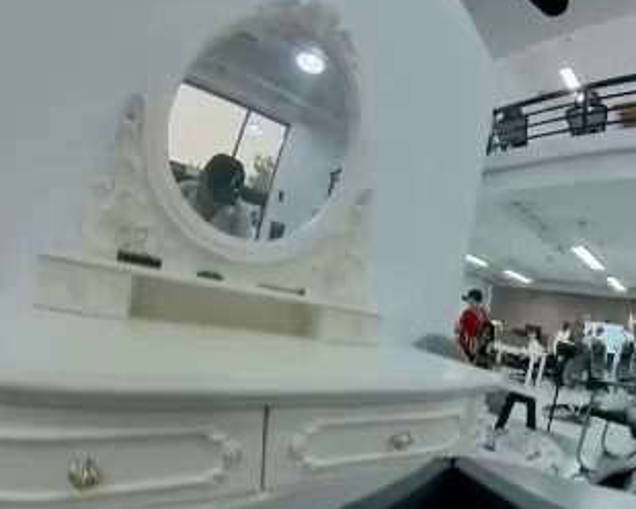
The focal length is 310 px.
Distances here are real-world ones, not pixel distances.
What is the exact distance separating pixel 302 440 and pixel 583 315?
19.351 feet

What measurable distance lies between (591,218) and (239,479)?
14.382 ft

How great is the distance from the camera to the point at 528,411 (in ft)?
2.698

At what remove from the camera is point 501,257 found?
4.362 m

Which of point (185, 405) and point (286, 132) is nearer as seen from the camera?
point (185, 405)

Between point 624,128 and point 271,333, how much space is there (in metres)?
3.367

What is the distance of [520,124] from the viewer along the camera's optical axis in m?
3.188

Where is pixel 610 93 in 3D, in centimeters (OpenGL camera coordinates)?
(286.6, 193.9, -218.9)

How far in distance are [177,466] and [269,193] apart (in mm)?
634

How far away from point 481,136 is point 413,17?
1.771 ft

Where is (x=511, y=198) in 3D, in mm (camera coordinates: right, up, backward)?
(2226, 758, -3192)

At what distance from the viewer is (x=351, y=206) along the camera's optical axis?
858 millimetres

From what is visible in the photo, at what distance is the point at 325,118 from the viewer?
0.877m

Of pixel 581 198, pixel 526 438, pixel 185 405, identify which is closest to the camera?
pixel 185 405

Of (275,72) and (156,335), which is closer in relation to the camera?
(156,335)

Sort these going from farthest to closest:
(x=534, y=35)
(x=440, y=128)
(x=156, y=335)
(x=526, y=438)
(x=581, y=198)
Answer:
(x=534, y=35) → (x=581, y=198) → (x=440, y=128) → (x=526, y=438) → (x=156, y=335)

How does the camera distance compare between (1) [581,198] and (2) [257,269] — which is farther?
(1) [581,198]

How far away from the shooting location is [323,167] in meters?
0.874

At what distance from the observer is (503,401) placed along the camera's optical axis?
2.918 ft

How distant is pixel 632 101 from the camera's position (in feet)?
6.293

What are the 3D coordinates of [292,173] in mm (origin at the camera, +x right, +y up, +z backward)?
(-71, 210, -846)

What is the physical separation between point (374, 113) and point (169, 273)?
2.243 ft

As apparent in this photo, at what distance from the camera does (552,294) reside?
4.287 meters
